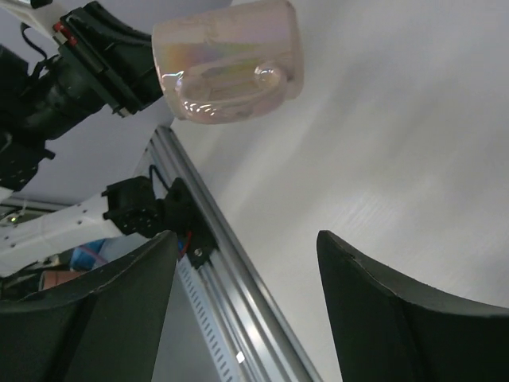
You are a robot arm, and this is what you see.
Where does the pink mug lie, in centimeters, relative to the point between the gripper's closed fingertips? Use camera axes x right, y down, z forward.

(-1.4, -12.1, 9.0)

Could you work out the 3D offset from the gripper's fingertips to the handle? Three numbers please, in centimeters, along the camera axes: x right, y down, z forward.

(-0.2, -8.9, 10.0)

